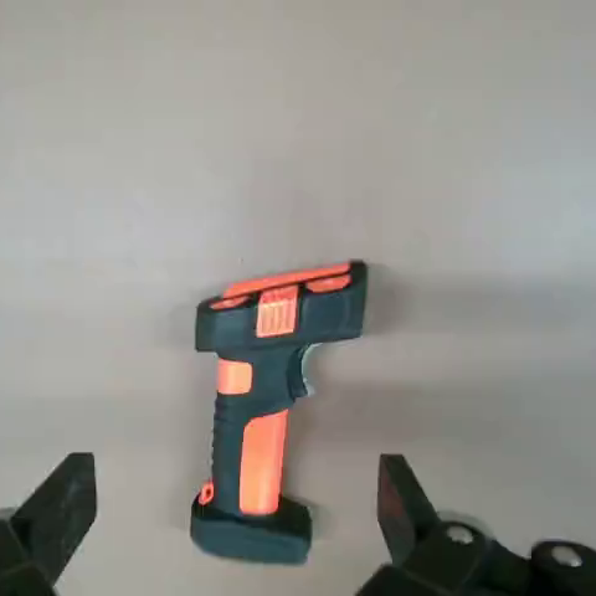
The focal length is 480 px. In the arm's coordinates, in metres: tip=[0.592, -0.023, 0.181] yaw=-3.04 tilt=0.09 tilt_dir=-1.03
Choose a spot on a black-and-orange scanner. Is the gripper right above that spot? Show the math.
Black-and-orange scanner: at (261, 325)
Going straight down, the gripper lands at: (263, 381)
Error right in the image ~ 0.000 m
Error up in the image ~ 0.034 m
Image right, in the arm's axes = (cos(yaw), sin(yaw)) = (cos(-3.04), sin(-3.04)) = (-0.995, -0.101)
Image up, in the arm's axes = (-sin(yaw), cos(yaw)) = (0.101, -0.995)
Move = error right * image right + error up * image up = 0.000 * (-0.995, -0.101) + 0.034 * (0.101, -0.995) = (0.003, -0.034) m
Goal = tip + move = (0.592, -0.023) + (0.003, -0.034) = (0.595, -0.057) m
Length of the move = sqrt(0.003**2 + (-0.034)**2) = 0.034 m
Lined up (within 0.02 m)? 0.034 >= 0.02, so no
